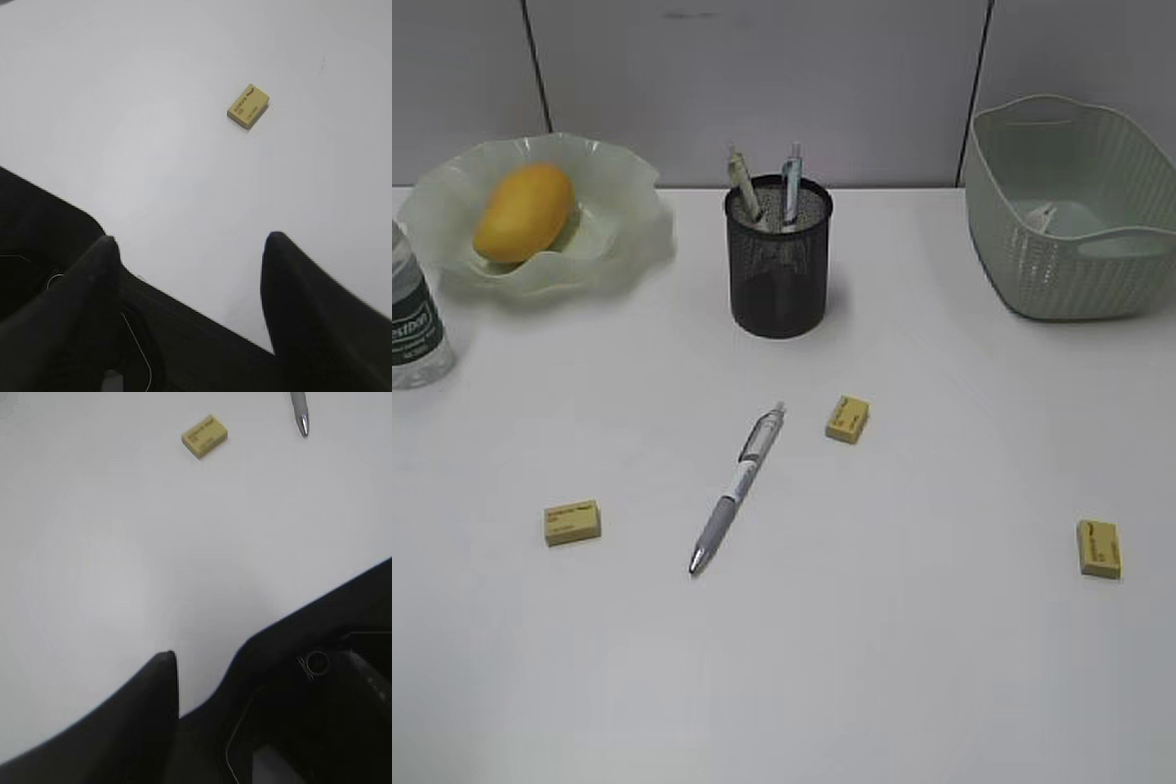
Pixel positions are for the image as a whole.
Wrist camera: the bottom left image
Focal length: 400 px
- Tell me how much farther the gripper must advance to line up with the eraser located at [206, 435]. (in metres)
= 0.241
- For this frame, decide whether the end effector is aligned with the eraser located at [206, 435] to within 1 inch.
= Nope.
